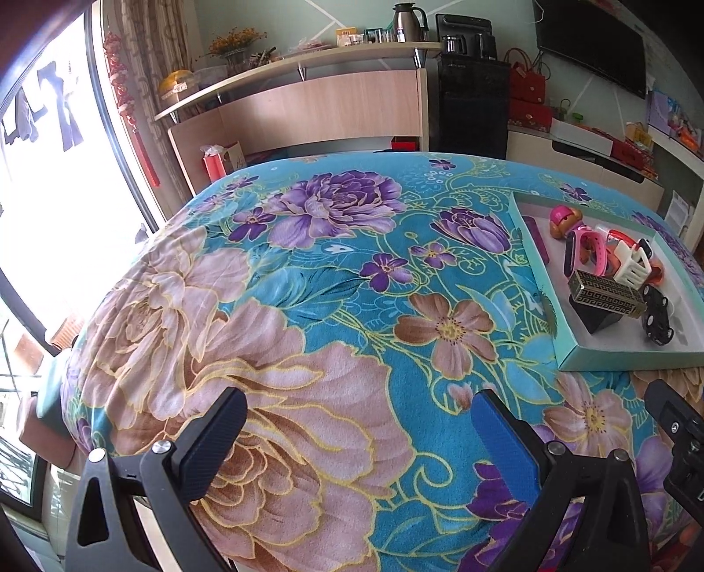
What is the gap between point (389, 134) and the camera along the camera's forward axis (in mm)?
1255

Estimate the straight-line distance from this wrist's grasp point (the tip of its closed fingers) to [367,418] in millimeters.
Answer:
39

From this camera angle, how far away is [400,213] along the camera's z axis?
0.302 metres

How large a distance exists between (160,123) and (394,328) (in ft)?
5.319

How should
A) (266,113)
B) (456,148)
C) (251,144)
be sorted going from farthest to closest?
(251,144) > (266,113) > (456,148)

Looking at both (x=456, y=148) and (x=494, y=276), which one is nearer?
(x=494, y=276)

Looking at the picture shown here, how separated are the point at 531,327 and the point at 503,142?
4.269 feet

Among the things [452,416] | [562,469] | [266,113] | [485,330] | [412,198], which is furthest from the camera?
[266,113]

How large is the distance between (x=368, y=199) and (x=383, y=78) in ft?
4.040

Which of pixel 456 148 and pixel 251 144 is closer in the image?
pixel 456 148

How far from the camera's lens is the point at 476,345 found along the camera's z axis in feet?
0.581

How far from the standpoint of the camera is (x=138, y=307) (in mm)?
243

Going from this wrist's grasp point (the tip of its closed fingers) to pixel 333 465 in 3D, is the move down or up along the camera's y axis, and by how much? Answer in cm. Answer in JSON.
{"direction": "down", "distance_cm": 5.4}

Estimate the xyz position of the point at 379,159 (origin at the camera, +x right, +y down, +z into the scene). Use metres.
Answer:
(0.039, -0.268, 0.426)

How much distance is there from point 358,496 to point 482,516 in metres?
0.070

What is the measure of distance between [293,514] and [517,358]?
0.176 metres

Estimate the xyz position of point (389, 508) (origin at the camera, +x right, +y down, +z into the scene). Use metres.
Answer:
(0.017, 0.106, 0.116)

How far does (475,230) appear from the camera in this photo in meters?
0.273

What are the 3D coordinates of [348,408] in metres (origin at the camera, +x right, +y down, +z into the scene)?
(-0.006, 0.061, 0.159)

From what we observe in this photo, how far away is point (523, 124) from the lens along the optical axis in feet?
3.310

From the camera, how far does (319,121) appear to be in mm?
1240

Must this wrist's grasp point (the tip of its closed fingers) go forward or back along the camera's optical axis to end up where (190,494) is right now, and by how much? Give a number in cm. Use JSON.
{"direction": "back", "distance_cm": 7.6}

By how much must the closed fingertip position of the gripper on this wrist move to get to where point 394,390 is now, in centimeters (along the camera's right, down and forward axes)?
(2.4, 1.6, 3.3)

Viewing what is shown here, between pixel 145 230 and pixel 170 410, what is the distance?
1739 millimetres

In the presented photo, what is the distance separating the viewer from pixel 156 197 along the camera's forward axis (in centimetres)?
107.9

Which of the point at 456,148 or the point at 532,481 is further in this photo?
the point at 456,148

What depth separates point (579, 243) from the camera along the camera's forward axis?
0.593ft
